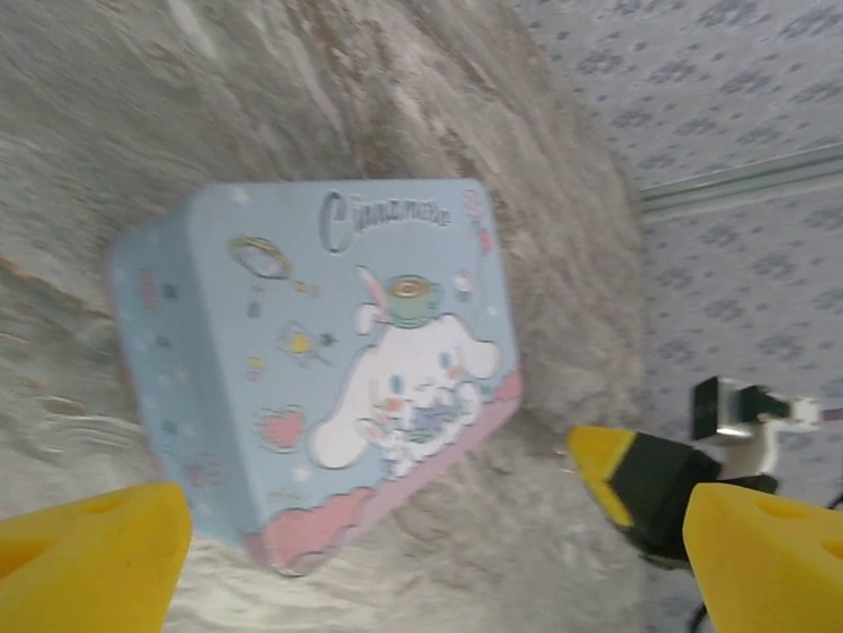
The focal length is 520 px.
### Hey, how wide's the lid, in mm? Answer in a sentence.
The estimated width of the lid is 126 mm.

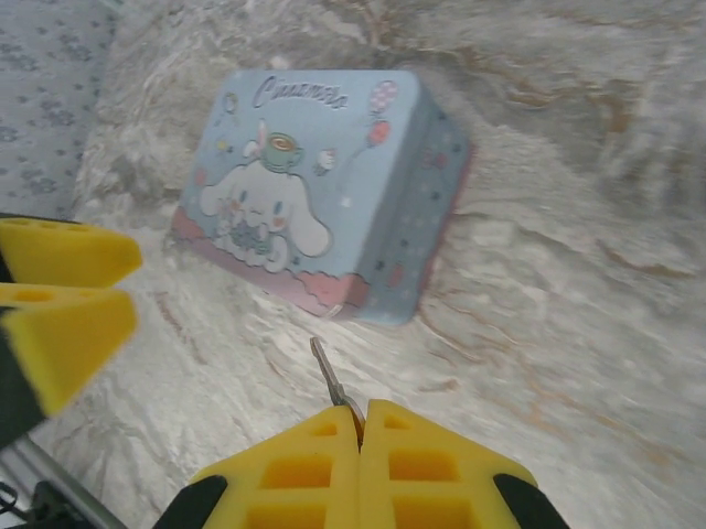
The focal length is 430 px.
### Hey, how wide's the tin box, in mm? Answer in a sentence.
The estimated width of the tin box is 126 mm.

